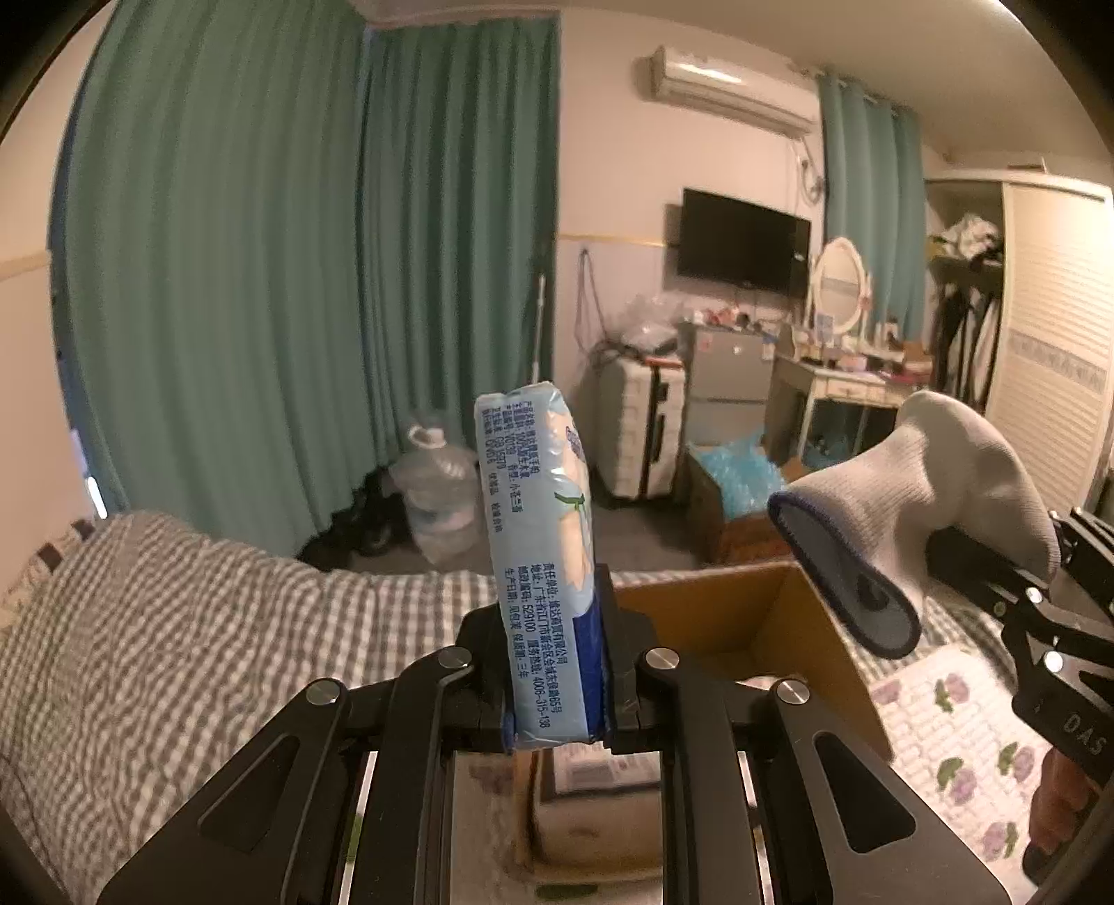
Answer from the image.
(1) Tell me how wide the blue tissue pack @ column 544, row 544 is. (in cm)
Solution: 1.9
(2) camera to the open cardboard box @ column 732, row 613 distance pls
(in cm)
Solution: 30.9
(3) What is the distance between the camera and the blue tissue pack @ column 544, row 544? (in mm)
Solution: 77
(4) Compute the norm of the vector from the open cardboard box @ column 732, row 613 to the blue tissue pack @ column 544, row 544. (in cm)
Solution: 29.2
